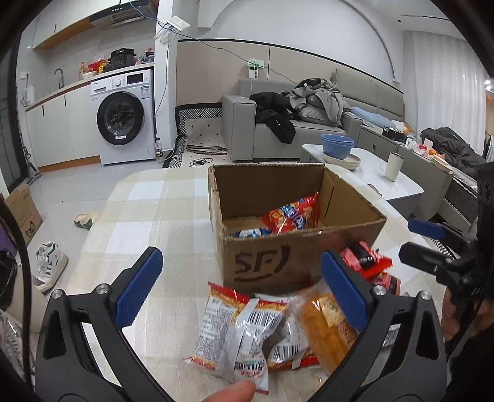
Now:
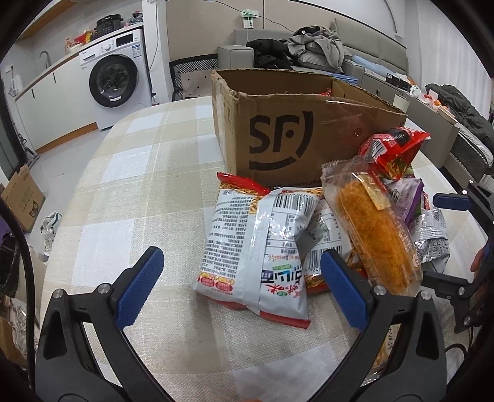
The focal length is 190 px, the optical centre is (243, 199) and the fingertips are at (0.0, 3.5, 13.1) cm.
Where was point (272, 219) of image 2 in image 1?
[245, 331]
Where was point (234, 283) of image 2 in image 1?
[216, 366]
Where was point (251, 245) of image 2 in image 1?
[229, 346]
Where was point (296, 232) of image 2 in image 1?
[262, 341]
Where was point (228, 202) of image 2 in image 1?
[216, 310]
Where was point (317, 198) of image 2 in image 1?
[283, 314]
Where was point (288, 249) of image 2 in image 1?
[254, 351]
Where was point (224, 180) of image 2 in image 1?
[213, 288]
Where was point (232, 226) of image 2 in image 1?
[217, 329]
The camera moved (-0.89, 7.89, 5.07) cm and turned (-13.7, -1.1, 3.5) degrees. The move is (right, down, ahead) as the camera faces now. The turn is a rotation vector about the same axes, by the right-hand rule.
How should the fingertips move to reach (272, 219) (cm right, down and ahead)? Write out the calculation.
In image 1: (245, 331)
Lens distortion: too large to triangulate
Estimated depth ≈ 15.9 cm
Right of the camera = (x − centre x) × depth / focal length = (272 − 243) × 15.9 / 190 = 2.4 cm
Down from the camera = (y − centre y) × depth / focal length = (219 − 199) × 15.9 / 190 = 1.7 cm
Offset = (right, down, depth) − fingertips = (2.4, 1.7, 15.9) − (0.0, 3.5, 13.1) = (2.4, -1.8, 2.8) cm
If I closed now, would that point be between the fingertips? no
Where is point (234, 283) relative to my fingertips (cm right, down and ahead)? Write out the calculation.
In image 1: (216, 366)
Lens distortion: too large to triangulate
Estimated depth ≈ 14.0 cm
Right of the camera ≈ -0.7 cm
Down from the camera ≈ 6.6 cm
Offset = (right, down, depth) − fingertips = (-0.7, 6.6, 14.0) − (0.0, 3.5, 13.1) = (-0.7, 3.1, 0.9) cm
If I closed now, would that point be between the fingertips? no
